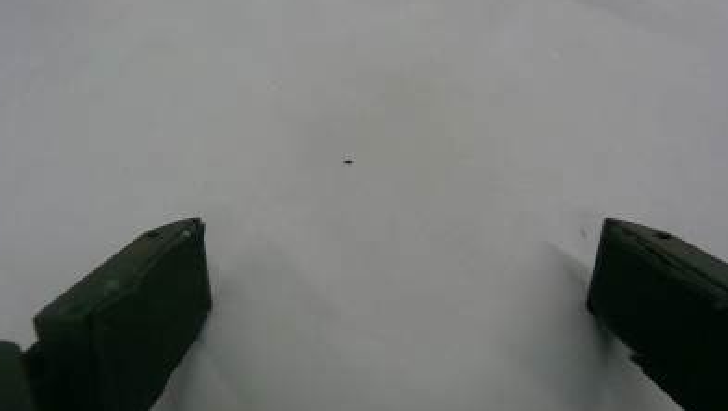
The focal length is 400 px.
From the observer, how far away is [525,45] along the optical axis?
0.445 feet

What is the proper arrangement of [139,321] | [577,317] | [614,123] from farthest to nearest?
[614,123] → [577,317] → [139,321]

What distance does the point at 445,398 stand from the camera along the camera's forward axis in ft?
0.282

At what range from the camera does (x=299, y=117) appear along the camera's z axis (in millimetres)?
122

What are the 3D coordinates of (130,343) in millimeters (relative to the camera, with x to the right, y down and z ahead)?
(-35, 21, 60)

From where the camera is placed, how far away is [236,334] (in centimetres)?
9.3

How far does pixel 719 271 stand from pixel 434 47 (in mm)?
102

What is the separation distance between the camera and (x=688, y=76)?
129 mm

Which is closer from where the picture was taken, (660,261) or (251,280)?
(660,261)

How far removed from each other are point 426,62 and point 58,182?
0.116 metres

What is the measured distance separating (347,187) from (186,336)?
5.4 centimetres

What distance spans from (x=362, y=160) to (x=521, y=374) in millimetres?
67

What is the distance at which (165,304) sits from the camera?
6.9 cm

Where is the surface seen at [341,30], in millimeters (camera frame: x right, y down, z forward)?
(-8, -61, 140)

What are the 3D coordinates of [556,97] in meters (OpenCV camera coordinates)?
(0.060, -0.034, 0.125)

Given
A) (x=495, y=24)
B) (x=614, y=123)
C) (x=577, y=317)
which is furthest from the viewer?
(x=495, y=24)

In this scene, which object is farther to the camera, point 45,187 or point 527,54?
point 527,54

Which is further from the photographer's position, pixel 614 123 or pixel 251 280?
pixel 614 123

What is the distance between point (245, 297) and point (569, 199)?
0.088 m

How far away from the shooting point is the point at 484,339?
0.300ft

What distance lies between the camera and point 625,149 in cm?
11.6

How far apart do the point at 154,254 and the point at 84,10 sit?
0.130m

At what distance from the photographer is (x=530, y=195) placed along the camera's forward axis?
109 mm
